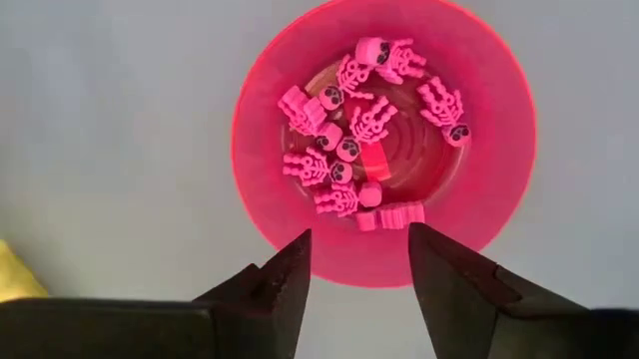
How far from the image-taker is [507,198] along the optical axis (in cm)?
13.7

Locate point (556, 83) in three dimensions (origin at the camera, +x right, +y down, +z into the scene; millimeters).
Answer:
(117, -50, 159)

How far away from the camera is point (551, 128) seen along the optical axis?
6.54 inches

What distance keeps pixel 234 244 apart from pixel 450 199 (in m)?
0.126

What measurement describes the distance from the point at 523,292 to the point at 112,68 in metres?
0.200

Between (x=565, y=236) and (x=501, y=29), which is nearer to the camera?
(x=501, y=29)

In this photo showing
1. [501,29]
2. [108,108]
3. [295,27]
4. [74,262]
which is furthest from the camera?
[74,262]

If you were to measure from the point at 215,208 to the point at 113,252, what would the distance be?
76mm

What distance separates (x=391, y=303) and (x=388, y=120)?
0.378ft

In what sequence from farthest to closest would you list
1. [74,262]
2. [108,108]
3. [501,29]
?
[74,262] → [108,108] → [501,29]

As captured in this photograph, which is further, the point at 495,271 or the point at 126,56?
the point at 126,56

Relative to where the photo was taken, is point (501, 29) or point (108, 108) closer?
point (501, 29)

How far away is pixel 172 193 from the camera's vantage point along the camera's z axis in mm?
188

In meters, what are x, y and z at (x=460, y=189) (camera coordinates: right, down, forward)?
(0.069, 0.004, 0.160)

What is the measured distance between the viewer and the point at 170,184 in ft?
0.611

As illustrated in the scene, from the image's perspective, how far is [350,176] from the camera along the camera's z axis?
0.163 meters

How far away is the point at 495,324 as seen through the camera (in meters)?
0.058

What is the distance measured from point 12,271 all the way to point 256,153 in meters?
0.187

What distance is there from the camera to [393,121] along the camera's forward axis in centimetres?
16.3

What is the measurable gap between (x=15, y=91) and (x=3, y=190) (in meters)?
0.063

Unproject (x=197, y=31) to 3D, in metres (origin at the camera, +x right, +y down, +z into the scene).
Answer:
(-0.063, -0.076, 0.160)

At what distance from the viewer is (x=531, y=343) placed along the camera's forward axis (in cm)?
4.9

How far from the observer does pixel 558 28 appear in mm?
152
